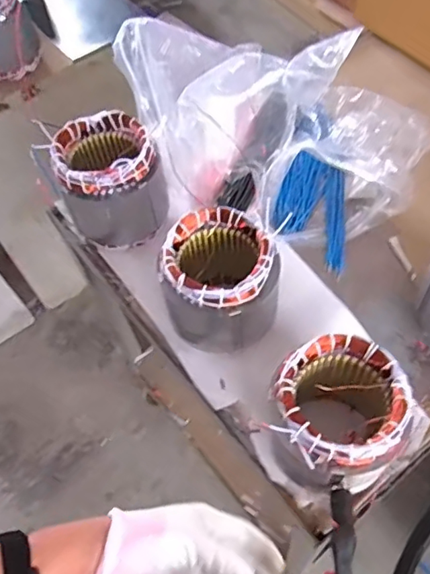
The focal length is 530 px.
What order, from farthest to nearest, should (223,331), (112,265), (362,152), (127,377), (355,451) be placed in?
(127,377) → (112,265) → (362,152) → (223,331) → (355,451)

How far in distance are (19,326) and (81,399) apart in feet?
1.17

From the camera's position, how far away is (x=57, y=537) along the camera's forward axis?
17.18 inches

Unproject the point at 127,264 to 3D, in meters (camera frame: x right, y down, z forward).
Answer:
(-0.142, -0.036, 0.889)

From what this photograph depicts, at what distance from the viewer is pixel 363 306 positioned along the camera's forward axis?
0.81 meters

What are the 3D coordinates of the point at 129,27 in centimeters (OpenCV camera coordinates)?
(-11.6, -35.5, 75.5)

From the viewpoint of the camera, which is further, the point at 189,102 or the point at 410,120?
the point at 410,120

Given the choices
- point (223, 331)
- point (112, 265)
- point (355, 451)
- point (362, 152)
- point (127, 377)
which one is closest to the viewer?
point (355, 451)

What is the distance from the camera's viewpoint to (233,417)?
71.9 centimetres

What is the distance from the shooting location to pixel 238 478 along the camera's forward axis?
1292mm

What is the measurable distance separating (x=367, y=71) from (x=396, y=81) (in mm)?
67

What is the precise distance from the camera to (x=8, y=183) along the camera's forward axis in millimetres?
1401

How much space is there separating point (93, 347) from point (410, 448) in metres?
1.24

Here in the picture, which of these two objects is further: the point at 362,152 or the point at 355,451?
the point at 362,152

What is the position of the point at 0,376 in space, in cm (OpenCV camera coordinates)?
(-68.9, 29.1, 174.8)

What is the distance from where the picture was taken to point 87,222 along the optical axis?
841 mm

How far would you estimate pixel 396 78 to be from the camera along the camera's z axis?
1.14m

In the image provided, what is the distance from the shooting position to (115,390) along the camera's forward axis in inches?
64.94

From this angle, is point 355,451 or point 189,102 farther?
point 189,102

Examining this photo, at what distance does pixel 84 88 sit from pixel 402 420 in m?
1.14

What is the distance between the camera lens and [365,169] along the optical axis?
30.93 inches

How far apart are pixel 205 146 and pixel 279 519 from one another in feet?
2.79

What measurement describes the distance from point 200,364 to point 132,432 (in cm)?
91.1
